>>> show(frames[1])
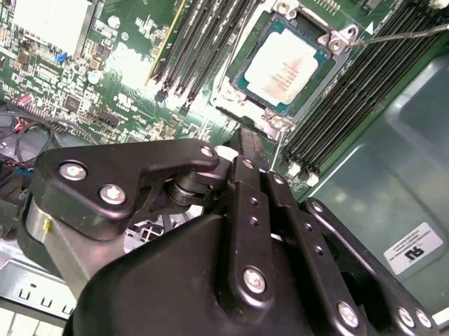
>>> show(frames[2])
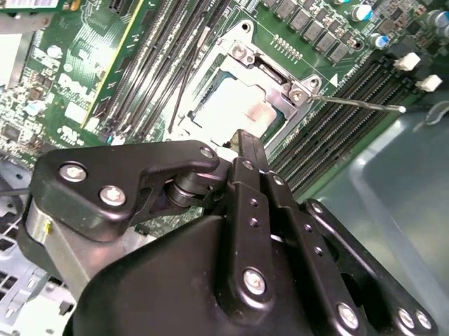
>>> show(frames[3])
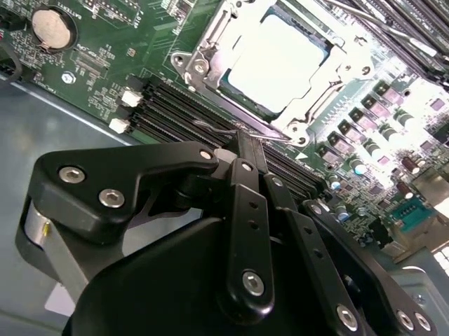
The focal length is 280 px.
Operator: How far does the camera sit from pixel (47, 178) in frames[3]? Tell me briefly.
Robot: About 2.7 in from the camera.
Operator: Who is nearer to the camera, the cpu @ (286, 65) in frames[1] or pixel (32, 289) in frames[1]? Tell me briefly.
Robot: The cpu @ (286, 65) in frames[1] is nearer.
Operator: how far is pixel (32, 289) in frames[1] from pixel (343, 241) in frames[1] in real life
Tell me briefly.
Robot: Looks like 10.1 in.
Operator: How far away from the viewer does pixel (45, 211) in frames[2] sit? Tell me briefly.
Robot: That's 2.8 in.
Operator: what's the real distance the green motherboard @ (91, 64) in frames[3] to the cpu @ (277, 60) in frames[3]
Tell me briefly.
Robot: Best guess: 4.4 in.
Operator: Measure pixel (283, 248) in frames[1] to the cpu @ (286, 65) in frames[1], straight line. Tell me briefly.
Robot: Roughly 6.0 in.
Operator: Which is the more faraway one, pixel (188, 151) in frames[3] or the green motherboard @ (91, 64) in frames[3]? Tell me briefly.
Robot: I'd go with the green motherboard @ (91, 64) in frames[3].
